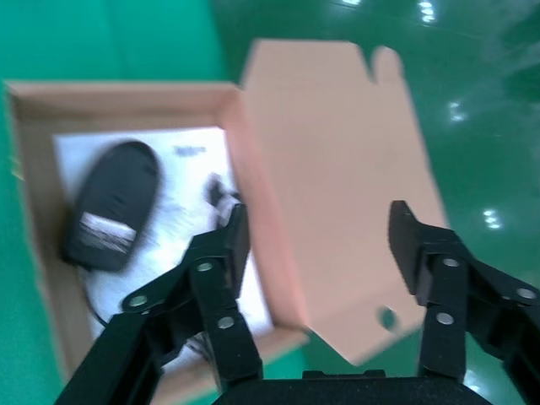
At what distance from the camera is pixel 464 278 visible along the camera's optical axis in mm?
101

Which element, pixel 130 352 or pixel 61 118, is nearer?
pixel 130 352

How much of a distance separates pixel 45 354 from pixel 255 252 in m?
0.183

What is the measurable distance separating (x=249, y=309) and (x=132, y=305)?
0.858ft

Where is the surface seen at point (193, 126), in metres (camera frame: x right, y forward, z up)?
(-0.075, 0.371, 0.075)

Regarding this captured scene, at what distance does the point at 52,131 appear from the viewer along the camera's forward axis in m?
0.312

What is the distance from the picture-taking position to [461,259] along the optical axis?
0.364 feet

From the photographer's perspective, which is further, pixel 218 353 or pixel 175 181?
pixel 175 181

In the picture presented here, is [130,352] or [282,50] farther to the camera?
[282,50]

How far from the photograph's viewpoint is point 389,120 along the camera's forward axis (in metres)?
0.430

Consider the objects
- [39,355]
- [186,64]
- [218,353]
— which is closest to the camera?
[218,353]

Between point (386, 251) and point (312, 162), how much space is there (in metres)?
0.124

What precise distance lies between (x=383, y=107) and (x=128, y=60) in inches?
11.01

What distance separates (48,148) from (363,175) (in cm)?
28.8

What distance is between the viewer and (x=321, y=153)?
364 millimetres

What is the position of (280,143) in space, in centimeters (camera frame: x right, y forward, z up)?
(1.0, 34.4, 5.4)

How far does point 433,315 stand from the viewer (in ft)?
0.290

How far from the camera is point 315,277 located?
1.086 ft

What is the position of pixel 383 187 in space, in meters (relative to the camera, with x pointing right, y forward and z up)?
(0.126, 0.399, 0.016)

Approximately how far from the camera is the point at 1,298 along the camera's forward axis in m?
0.280

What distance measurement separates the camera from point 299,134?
35.7 cm

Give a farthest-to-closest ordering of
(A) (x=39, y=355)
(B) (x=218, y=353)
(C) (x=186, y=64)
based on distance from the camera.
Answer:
(C) (x=186, y=64)
(A) (x=39, y=355)
(B) (x=218, y=353)

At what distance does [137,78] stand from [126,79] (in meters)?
0.011
